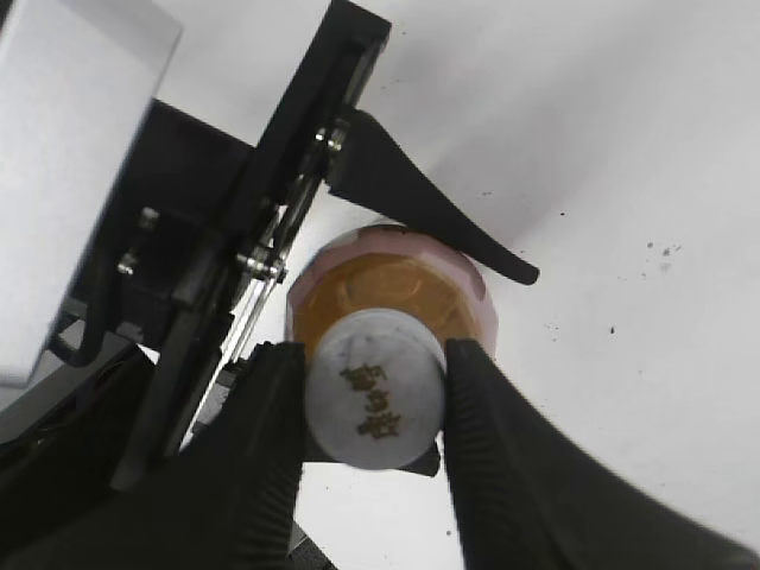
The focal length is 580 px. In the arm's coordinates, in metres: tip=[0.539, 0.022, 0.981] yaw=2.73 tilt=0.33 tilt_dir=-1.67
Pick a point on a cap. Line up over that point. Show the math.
Cap: pixel (377, 390)
Going straight down, the gripper lands at: (377, 385)
Offset right in the image ≈ 0.002 m
Offset up in the image ≈ 0.004 m
Image right, in the arm's axes = (cos(yaw), sin(yaw)) = (cos(2.73), sin(2.73)) = (-0.916, 0.400)
Image up, in the arm's axes = (-sin(yaw), cos(yaw)) = (-0.400, -0.916)
Move = offset right * image right + offset up * image up = 0.002 * (-0.916, 0.400) + 0.004 * (-0.400, -0.916) = (-0.003, -0.003) m
Target = tip + move = (0.539, 0.022) + (-0.003, -0.003) = (0.536, 0.019) m
Length of the move = sqrt((-0.003)^2 + (-0.003)^2) = 0.004 m
Lined up before the move (within 0.02 m)? 0.004 < 0.02, so yes
